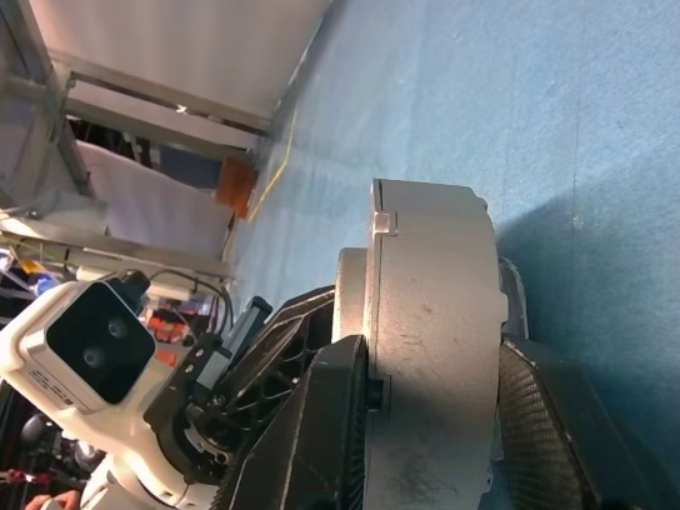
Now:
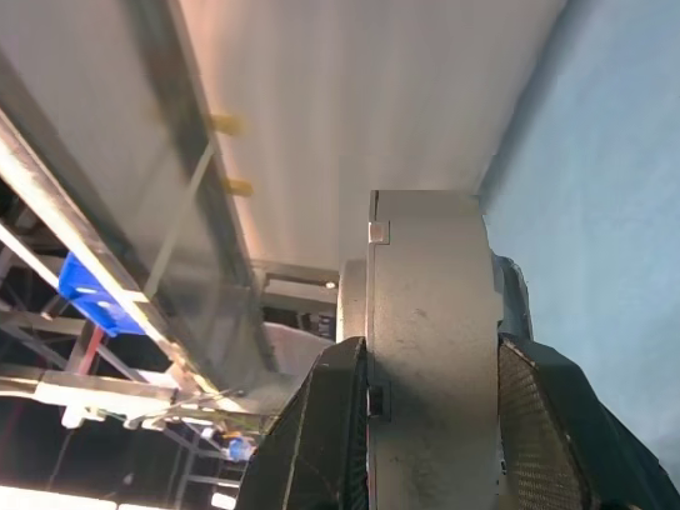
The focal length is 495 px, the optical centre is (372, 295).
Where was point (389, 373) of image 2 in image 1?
moved
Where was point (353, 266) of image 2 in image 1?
moved
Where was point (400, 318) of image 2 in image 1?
moved
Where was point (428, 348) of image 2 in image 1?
moved
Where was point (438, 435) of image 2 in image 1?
moved
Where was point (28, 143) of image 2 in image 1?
out of view
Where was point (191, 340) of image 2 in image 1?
out of view
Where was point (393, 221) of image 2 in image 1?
moved
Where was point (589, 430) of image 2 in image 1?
on the gripper
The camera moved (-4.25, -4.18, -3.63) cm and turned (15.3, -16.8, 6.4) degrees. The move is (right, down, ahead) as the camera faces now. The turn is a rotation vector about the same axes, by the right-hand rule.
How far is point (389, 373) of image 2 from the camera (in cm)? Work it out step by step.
Same point in image 1: it moved, so can't triangulate
Depth by eye ≈ 9.4 cm
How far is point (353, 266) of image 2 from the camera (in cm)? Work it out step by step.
Same point in image 1: it moved, so can't triangulate
Depth by eye ≈ 11.2 cm
